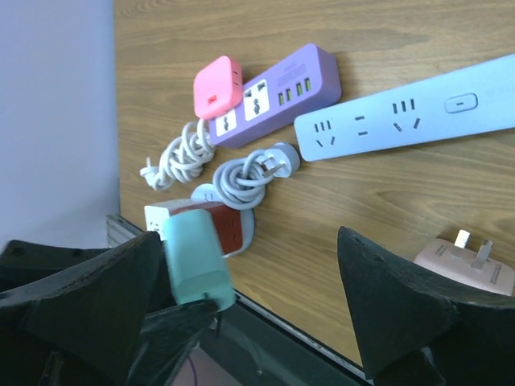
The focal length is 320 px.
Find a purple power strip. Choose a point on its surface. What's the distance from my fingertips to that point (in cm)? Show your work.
Where the fingertips would meet: pixel (247, 236), depth: about 14.9 cm
Purple power strip: pixel (301, 84), depth: about 28.1 cm
Ahead = object depth - fingertip depth = 28.1 - 14.9 = 13.2 cm
Right of the fingertips: about 4.3 cm
Down from the fingertips: about -11.7 cm
Distance = sqrt(ahead^2 + right^2 + down^2) = sqrt(13.2^2 + 4.3^2 + (-11.7)^2) = 18.2 cm
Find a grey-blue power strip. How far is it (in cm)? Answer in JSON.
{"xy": [467, 100], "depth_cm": 20.4}
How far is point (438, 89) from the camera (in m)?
0.21
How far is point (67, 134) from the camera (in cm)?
60.5
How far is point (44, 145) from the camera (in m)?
0.58
